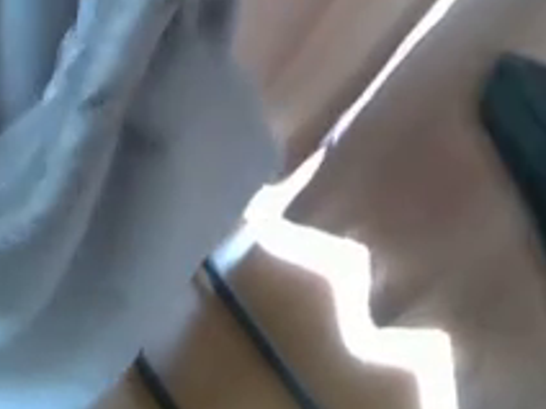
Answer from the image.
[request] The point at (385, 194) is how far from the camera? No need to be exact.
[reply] Maybe 44 in.
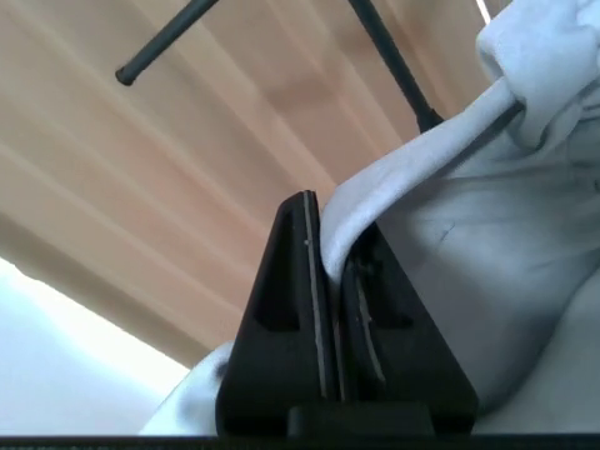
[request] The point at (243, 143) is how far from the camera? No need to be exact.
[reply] Maybe 33 in.
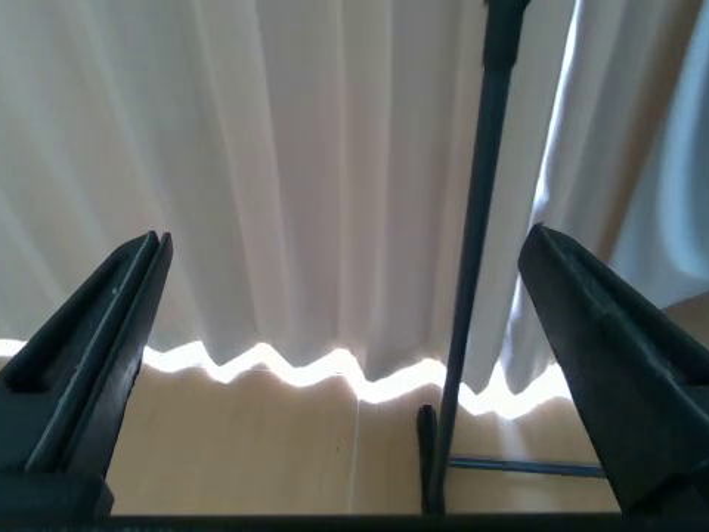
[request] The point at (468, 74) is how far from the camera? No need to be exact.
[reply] Maybe 25 in.
